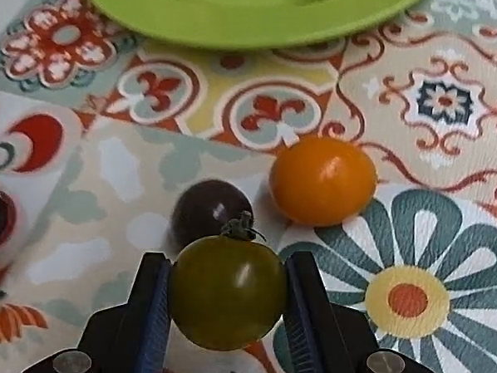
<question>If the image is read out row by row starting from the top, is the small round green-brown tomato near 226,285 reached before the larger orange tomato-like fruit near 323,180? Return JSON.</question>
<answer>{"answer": "no"}</answer>
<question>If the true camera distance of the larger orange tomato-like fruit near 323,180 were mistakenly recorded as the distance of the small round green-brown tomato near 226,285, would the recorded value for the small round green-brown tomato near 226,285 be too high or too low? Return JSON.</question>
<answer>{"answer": "too high"}</answer>
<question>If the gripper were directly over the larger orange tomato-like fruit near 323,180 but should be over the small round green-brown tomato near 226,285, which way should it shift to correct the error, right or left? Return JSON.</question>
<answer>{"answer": "left"}</answer>
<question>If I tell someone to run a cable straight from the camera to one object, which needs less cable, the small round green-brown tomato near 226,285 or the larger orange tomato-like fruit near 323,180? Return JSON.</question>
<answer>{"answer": "the small round green-brown tomato"}</answer>
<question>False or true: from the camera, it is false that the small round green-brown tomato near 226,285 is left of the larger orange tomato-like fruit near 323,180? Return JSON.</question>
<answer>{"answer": "false"}</answer>
